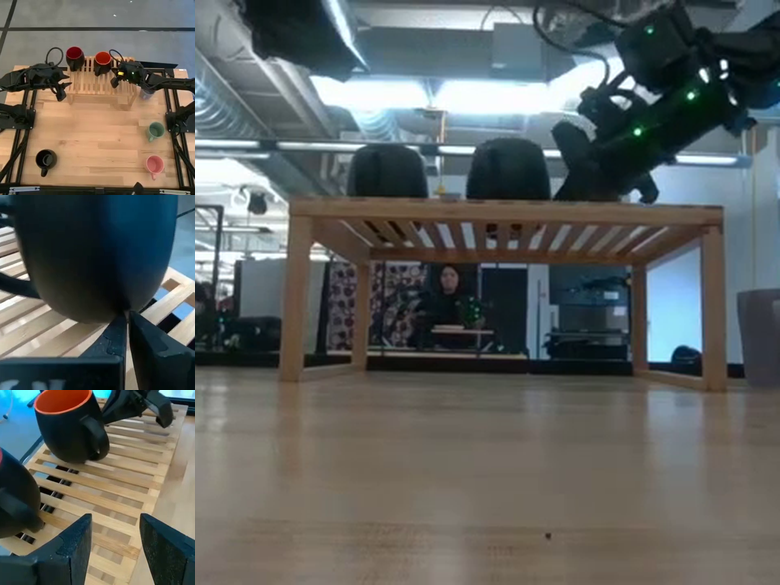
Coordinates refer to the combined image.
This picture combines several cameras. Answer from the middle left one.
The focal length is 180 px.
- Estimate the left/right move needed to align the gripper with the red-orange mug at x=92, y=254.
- Left 1.8 cm.
